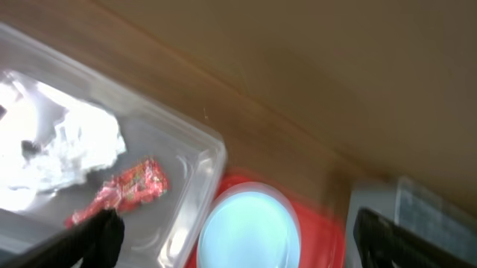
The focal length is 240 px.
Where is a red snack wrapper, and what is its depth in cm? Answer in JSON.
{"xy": [133, 188], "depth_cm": 33.8}
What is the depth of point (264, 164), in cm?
45.6
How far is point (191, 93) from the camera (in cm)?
43.1
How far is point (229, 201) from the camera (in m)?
0.40
